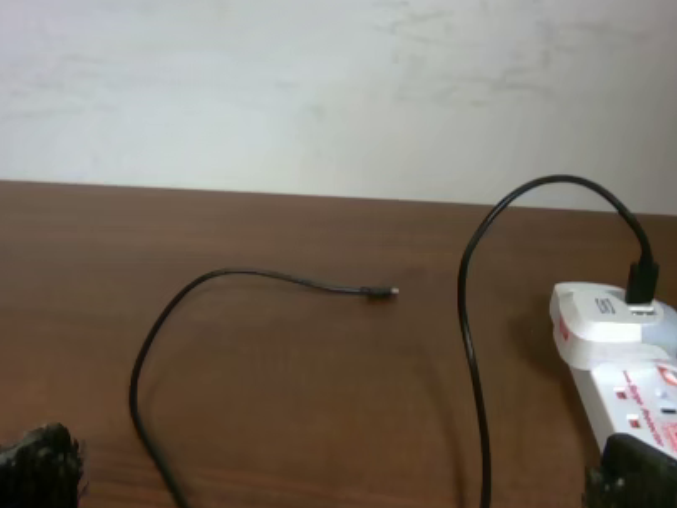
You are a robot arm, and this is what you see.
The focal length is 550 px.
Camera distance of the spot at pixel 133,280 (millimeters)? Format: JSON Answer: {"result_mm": 473}
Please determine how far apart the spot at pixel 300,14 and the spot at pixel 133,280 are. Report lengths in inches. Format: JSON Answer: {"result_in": 12}
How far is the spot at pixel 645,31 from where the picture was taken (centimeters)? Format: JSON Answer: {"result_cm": 53}
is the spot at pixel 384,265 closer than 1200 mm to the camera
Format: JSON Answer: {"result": true}
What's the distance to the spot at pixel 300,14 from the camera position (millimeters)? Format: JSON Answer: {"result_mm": 553}
